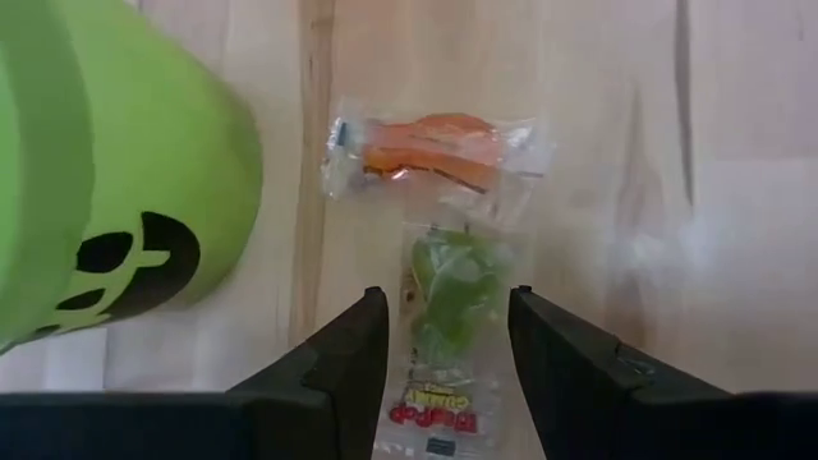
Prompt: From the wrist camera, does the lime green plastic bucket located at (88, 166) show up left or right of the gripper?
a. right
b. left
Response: b

